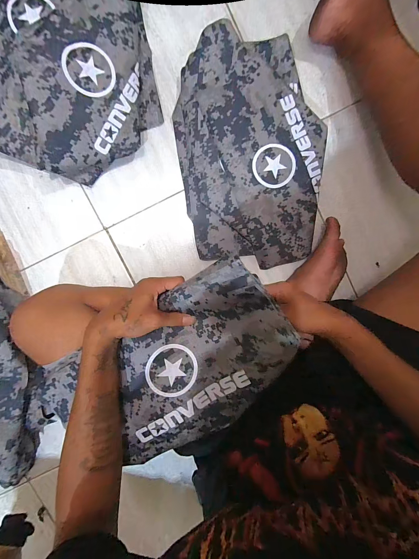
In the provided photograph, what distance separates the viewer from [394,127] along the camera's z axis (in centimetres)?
45.6

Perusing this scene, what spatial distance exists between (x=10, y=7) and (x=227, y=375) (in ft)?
2.294

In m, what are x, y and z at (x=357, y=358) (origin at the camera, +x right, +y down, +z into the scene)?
(0.209, 0.111, 0.357)

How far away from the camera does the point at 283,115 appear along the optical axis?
18.15 inches

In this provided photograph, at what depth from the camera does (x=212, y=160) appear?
1.567 feet

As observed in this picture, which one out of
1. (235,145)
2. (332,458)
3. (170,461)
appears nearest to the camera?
(332,458)

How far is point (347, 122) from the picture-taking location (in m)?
0.504

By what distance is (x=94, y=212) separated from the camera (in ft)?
1.658

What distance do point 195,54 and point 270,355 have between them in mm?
540

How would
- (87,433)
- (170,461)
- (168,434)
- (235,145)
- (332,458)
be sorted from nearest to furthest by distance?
(332,458) → (87,433) → (168,434) → (235,145) → (170,461)

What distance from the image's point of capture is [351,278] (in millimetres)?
529

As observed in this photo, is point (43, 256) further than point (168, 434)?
Yes

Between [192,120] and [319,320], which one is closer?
[319,320]

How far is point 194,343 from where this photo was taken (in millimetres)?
393

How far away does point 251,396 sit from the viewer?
385 millimetres

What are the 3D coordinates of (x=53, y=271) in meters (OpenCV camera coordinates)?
(-0.313, -0.017, 0.507)

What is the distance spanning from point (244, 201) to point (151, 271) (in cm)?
22.7

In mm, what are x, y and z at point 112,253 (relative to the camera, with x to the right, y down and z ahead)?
(-196, -52, 510)

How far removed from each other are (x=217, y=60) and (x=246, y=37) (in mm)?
110

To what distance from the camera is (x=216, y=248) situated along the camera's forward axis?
49.6cm

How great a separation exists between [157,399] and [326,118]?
2.011 feet

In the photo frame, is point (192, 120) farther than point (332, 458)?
Yes

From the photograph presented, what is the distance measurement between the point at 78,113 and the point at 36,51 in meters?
0.091
